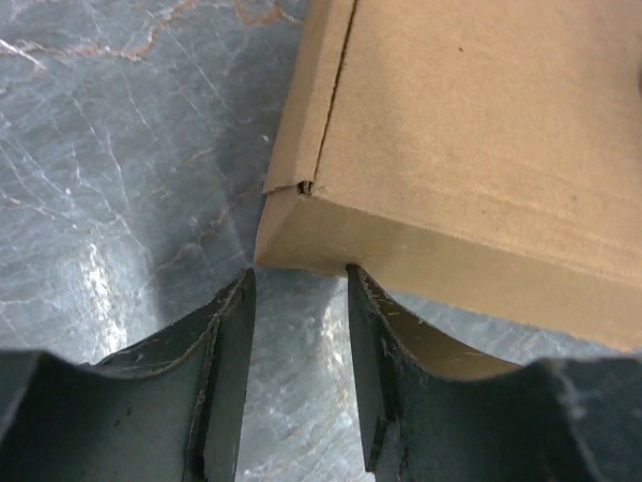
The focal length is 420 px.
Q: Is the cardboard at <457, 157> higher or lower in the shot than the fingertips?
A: higher
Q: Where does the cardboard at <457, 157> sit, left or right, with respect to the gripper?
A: right
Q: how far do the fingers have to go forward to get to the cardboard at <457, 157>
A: 8 millimeters
